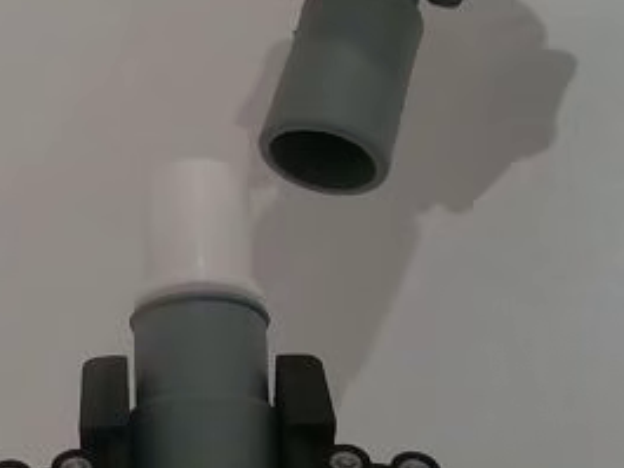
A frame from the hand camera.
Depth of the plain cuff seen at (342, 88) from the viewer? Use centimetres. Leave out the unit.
17.2
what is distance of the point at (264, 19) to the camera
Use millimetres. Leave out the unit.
324
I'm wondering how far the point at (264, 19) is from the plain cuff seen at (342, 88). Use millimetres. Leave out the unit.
160
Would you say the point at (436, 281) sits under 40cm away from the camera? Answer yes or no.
Yes
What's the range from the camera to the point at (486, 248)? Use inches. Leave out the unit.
10.2
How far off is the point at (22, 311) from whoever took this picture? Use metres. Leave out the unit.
0.266
